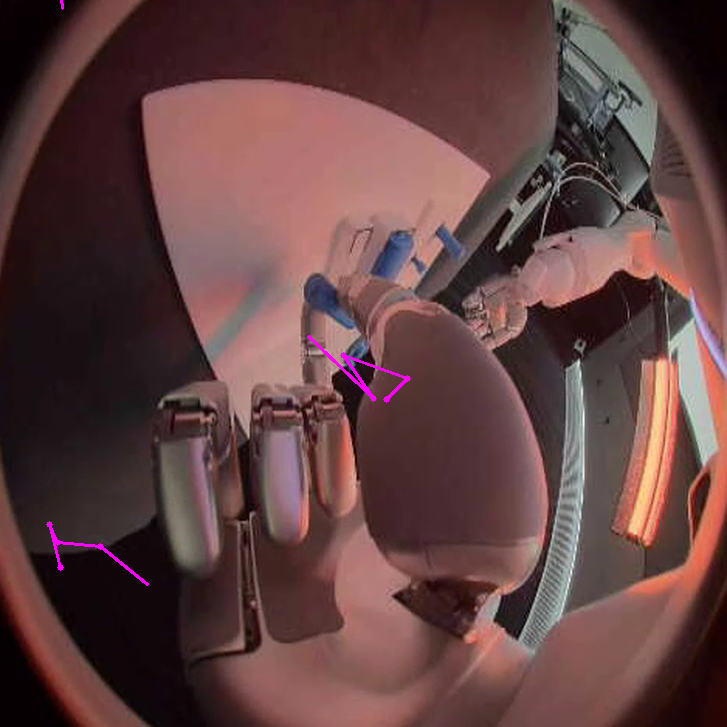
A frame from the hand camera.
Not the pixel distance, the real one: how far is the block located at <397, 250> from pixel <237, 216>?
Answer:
~12.6 cm
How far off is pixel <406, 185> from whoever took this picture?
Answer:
~15.7 cm
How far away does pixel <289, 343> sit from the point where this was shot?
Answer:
~21.3 cm
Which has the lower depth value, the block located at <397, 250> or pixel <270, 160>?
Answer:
pixel <270, 160>
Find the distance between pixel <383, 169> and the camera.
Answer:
~12.8 cm
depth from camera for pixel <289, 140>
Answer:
~7.3 cm
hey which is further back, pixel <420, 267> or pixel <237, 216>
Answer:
pixel <420, 267>
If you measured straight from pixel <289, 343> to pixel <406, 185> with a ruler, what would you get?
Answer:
~17.0 cm
